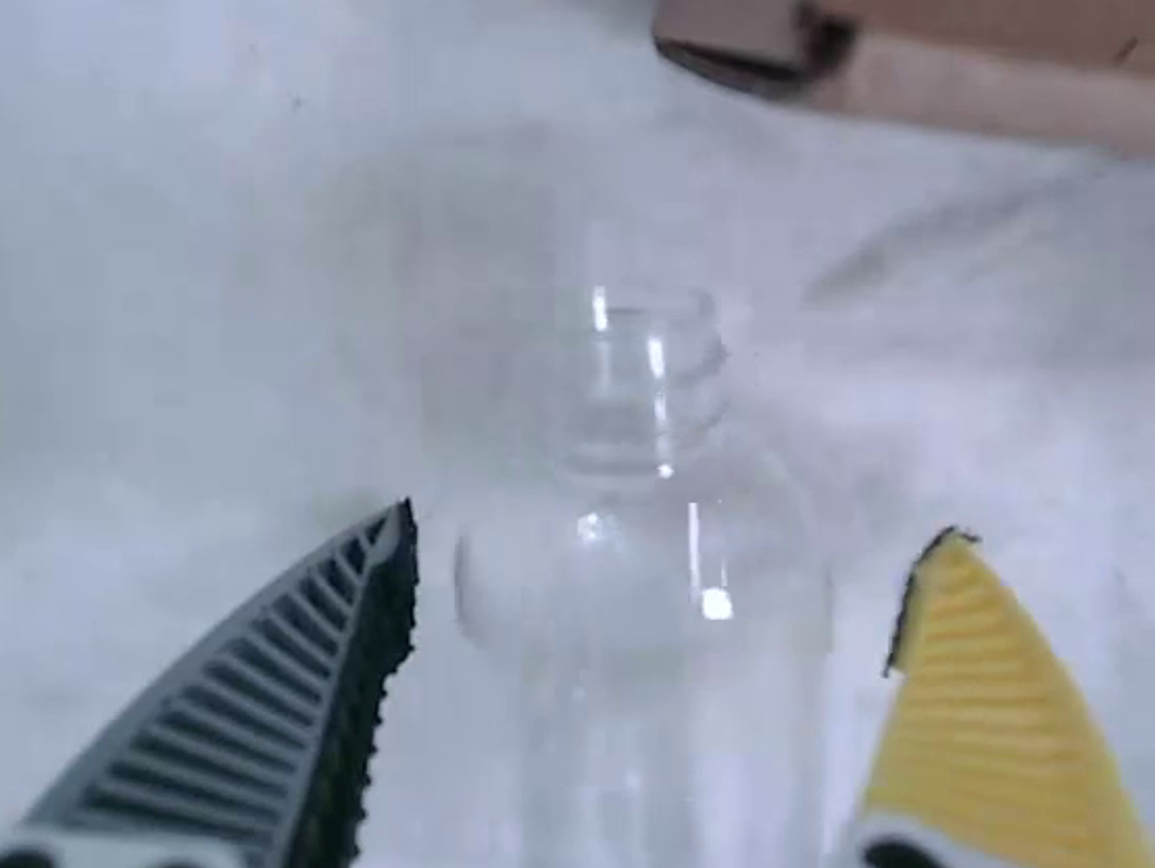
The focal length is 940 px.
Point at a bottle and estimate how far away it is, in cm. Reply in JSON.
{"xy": [643, 585], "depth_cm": 13.4}
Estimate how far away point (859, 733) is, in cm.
14.4
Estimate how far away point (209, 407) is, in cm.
12.4
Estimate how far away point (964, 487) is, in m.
0.129
